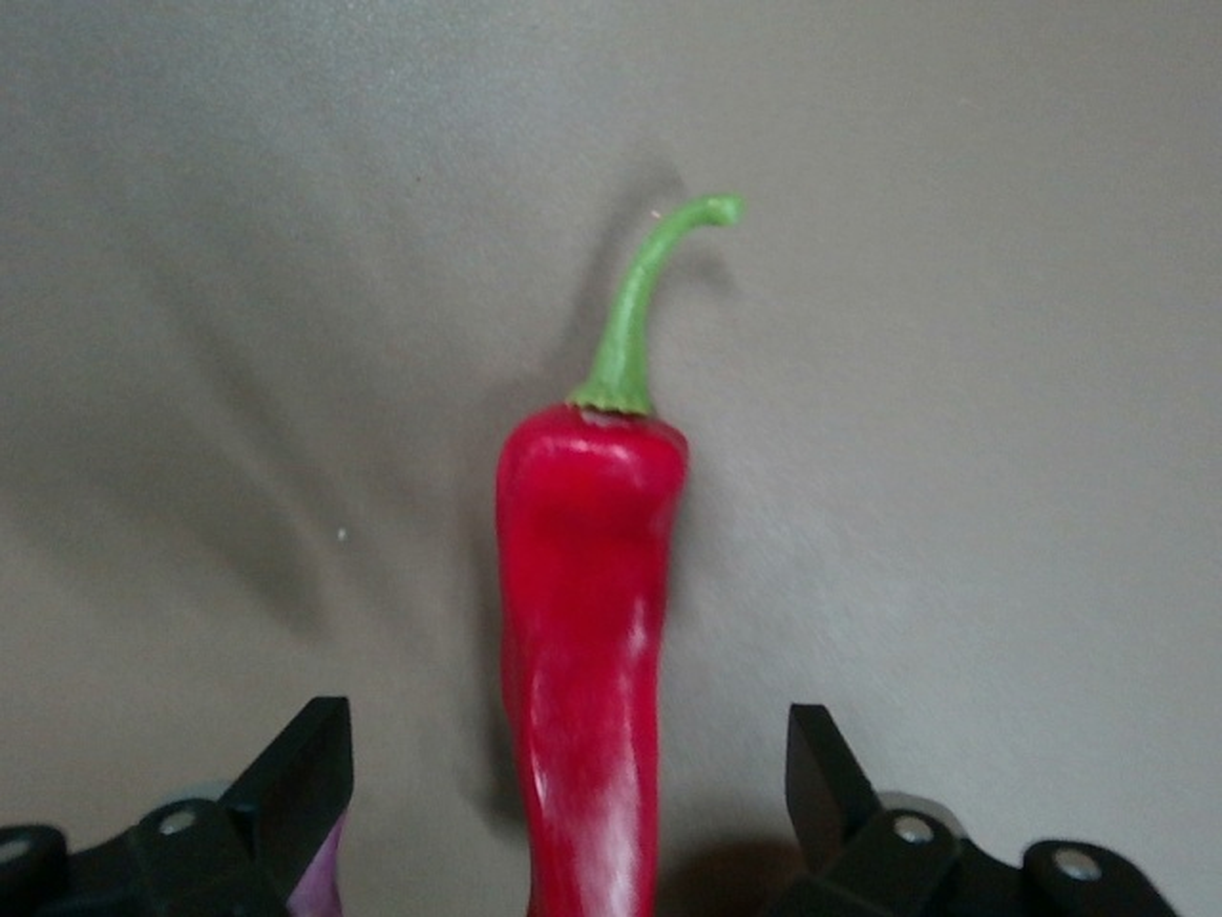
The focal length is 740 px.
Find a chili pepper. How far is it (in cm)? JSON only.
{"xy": [592, 469], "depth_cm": 14.7}
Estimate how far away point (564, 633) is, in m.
0.152
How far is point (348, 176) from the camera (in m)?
0.160
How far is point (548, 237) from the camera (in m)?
0.167
